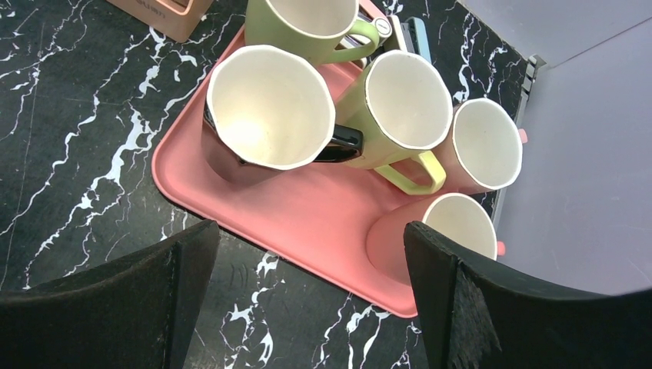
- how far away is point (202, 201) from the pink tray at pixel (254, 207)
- 4.5 centimetres
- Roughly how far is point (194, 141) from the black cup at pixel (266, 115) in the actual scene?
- 7.0 centimetres
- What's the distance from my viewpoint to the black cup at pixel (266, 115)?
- 28.3 centimetres
